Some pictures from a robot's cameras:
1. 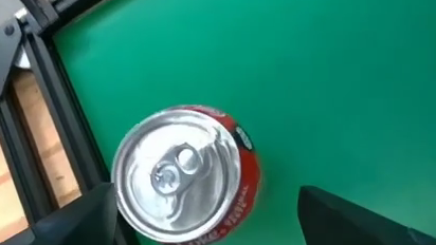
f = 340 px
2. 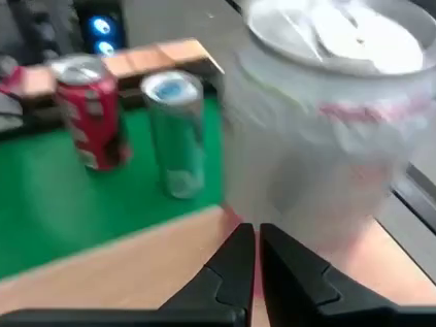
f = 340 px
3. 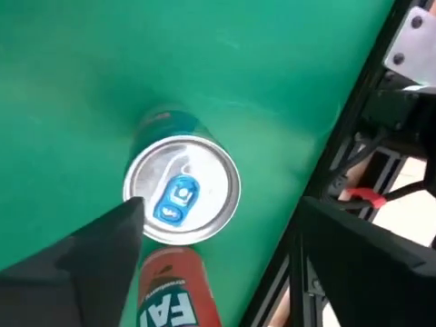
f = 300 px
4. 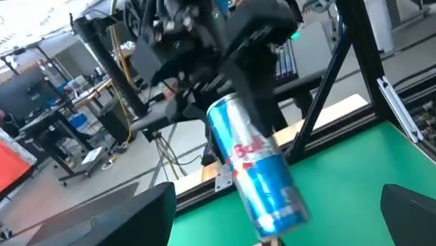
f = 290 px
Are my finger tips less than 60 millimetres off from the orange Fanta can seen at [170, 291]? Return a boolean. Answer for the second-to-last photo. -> false
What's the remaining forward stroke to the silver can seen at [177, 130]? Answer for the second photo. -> The approach depth from the fingertips to the silver can seen at [177, 130] is about 215 millimetres.
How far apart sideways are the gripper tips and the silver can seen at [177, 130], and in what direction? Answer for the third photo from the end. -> Seen from the wrist camera, the silver can seen at [177, 130] is offset from the fingertips by 57 millimetres left.
